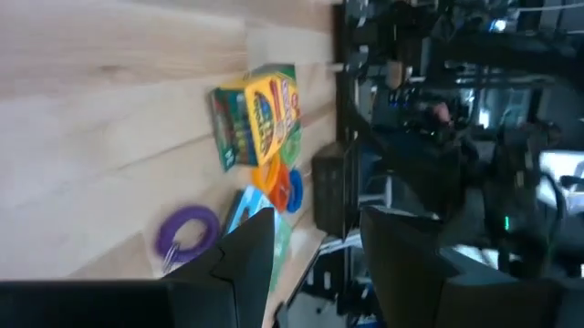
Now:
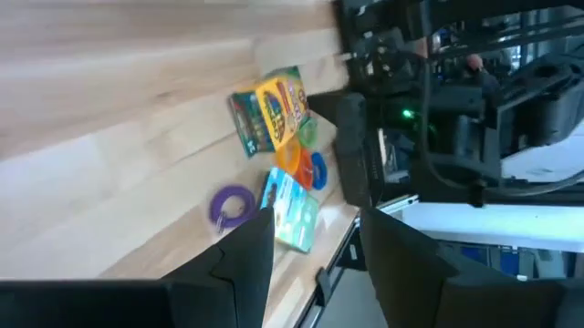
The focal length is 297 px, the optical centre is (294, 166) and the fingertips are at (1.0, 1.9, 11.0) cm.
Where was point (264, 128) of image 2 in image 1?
[248, 136]
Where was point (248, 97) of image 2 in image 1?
[235, 96]
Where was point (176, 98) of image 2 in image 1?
[131, 77]
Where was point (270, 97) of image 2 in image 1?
[261, 99]
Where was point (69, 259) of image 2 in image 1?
out of view
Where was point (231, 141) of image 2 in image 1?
[200, 147]
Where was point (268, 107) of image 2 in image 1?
[257, 111]
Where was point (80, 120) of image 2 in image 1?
out of view
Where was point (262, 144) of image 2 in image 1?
[243, 155]
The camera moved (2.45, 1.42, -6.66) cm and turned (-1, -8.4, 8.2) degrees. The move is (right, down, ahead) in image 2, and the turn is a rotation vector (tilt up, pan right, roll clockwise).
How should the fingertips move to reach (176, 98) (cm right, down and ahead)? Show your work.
Same point in image 1: (131, 77)
Lens distortion: small
Without the rotation = (131, 77) rotated by (1, 8.4, -8.2) degrees = (173, 97)
Parallax in x = 173 − 176 = -3 px, too small to triangulate
Estimated depth ≈ 24.9 cm
Right of the camera = (x − centre x) × depth / focal length = (176 − 294) × 24.9 / 297 = -9.9 cm
Down from the camera = (y − centre y) × depth / focal length = (98 − 166) × 24.9 / 297 = -5.7 cm
Offset = (right, down, depth) − fingertips = (-9.9, -5.7, 24.9) − (1.0, 1.9, 11.0) = (-10.9, -7.6, 13.9) cm
Would the fingertips close on that exact spot? no
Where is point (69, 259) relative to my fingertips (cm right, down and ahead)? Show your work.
Same point in image 1: out of view, so can't triangulate
Estimated depth ≈ 17.9 cm
Right of the camera ≈ -13.7 cm
Down from the camera ≈ 5.7 cm
Offset = (right, down, depth) − fingertips = (-13.7, 5.7, 17.9) − (1.0, 1.9, 11.0) = (-14.7, 3.8, 6.9) cm
Would the fingertips close on that exact spot? no
